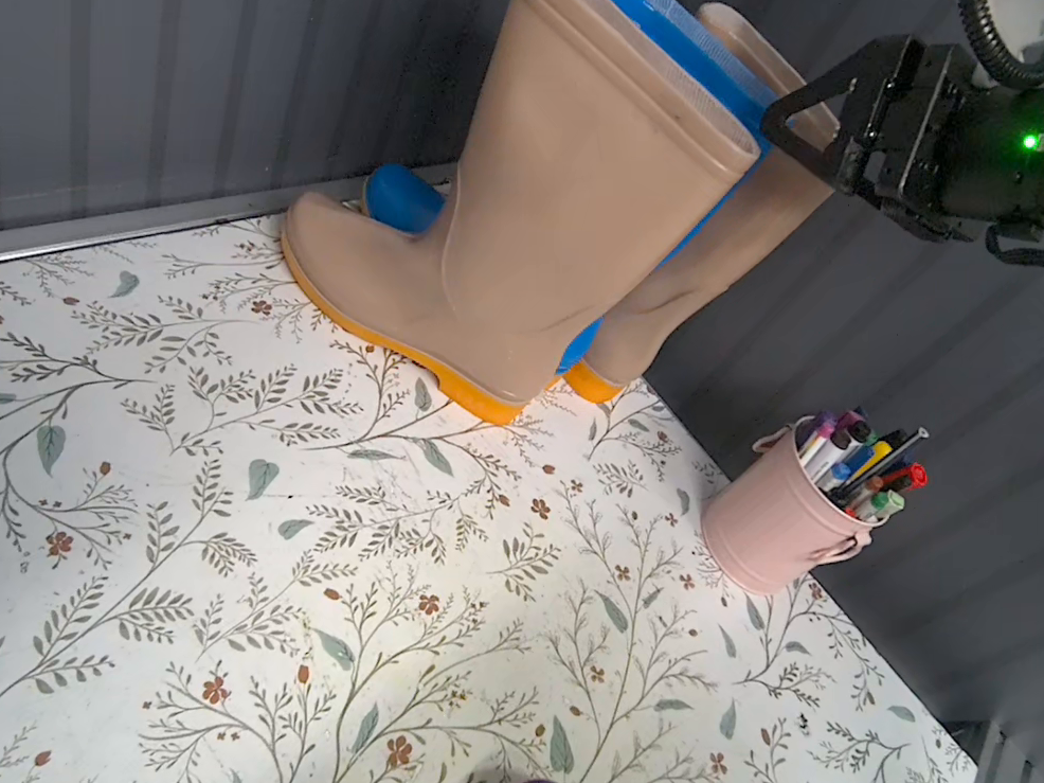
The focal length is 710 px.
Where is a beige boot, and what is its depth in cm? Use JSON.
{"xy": [611, 152], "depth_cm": 41.4}
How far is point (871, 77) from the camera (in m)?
0.343
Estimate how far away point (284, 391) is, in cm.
50.5
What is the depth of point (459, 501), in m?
0.520
